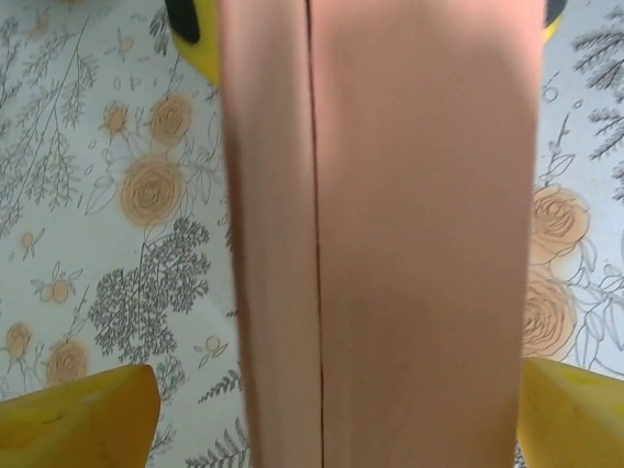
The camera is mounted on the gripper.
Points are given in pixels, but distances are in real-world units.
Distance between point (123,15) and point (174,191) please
126 millimeters

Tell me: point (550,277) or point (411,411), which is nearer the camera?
point (411,411)

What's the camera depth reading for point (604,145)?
171 millimeters

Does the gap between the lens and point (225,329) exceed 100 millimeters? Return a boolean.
true

